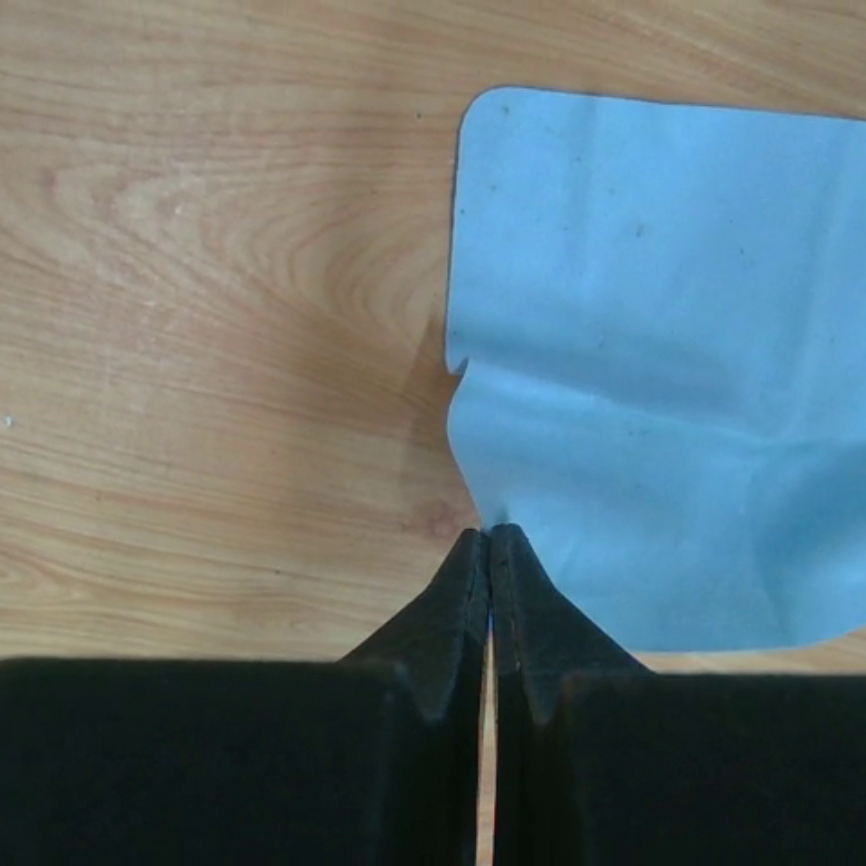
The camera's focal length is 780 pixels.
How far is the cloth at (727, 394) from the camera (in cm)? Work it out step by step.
True size: about 13.1 cm
Edges: (703, 649), (755, 111)
Size in pixels = sqrt((755 - 703)^2 + (649 - 111)^2) = 541 px
Distance = focal length * true size / size in pixels = 780 * 13.1 / 541 = 18.9 cm
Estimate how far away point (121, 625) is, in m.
0.182
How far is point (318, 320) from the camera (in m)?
0.163
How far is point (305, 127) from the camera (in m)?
0.148
